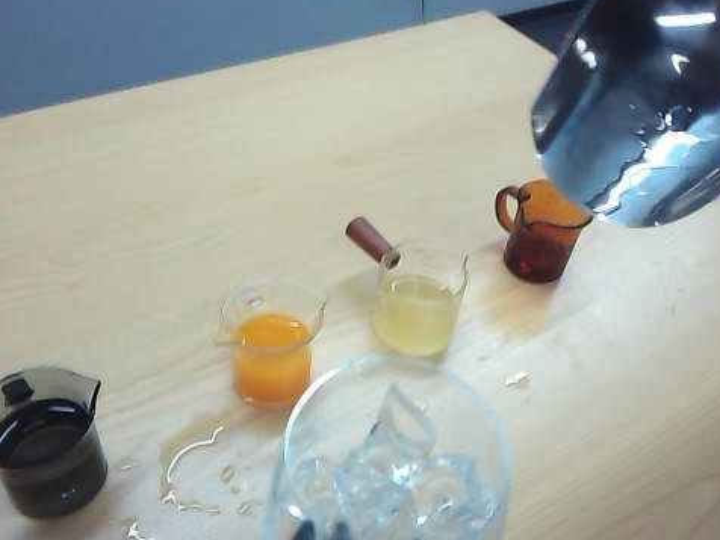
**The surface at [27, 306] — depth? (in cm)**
about 47.8 centimeters

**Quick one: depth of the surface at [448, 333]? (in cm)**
about 47.6 centimeters

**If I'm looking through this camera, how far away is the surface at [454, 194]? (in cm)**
about 61.0 centimeters

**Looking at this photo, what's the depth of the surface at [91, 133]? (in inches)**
about 24.5 inches

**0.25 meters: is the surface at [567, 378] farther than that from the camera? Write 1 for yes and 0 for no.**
1

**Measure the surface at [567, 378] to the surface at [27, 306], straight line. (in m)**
about 0.373 meters

